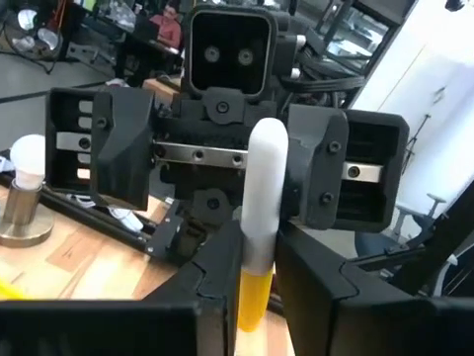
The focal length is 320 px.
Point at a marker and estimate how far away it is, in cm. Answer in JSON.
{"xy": [260, 213], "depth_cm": 9.1}
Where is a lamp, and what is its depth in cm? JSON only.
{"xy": [21, 193], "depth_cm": 44.7}
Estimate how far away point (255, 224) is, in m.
0.093
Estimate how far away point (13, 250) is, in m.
0.444
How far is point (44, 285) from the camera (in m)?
0.422
